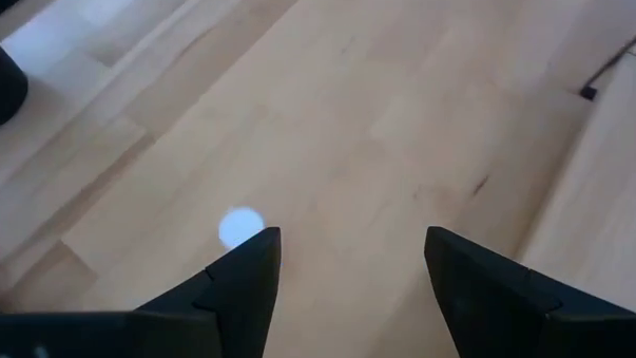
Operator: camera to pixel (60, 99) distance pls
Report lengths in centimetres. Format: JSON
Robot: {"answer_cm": 32}
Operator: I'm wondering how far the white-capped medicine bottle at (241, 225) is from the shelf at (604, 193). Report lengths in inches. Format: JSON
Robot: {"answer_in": 10}
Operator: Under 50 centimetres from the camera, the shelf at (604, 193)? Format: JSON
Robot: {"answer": true}
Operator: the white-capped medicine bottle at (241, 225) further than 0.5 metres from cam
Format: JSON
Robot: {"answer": false}
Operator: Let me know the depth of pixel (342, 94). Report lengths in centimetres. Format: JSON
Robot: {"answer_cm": 31}
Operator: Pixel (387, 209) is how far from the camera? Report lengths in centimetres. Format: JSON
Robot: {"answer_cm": 26}
